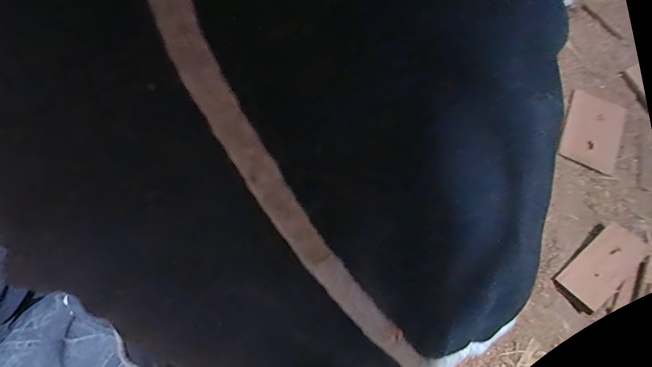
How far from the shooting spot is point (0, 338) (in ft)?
1.059

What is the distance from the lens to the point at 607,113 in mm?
567

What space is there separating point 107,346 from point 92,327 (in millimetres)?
21

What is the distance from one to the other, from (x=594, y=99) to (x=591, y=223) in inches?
7.59

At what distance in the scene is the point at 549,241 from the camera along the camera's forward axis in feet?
1.647

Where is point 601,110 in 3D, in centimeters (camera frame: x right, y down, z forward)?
(40.5, -10.8, 56.8)

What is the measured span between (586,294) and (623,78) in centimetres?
33.8

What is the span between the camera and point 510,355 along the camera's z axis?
0.454 meters

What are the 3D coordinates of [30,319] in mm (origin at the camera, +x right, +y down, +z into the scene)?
(-246, 114, 321)

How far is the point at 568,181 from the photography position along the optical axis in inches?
21.15

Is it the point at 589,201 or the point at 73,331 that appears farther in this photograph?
the point at 589,201

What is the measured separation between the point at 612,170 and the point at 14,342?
0.712 m

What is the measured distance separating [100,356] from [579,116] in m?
0.657

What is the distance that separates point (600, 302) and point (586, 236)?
0.293 ft

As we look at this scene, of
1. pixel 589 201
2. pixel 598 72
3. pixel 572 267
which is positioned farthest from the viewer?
pixel 598 72

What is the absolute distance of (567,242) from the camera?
49.8 centimetres

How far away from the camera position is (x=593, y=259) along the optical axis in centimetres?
47.6

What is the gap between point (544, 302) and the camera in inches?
18.60

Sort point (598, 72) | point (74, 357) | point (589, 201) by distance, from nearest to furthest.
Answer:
point (74, 357) < point (589, 201) < point (598, 72)

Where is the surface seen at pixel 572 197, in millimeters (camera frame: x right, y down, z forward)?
(342, 19, 536)

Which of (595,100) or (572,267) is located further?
(595,100)

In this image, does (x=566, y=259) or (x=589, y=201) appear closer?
(x=566, y=259)

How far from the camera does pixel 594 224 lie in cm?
51.3
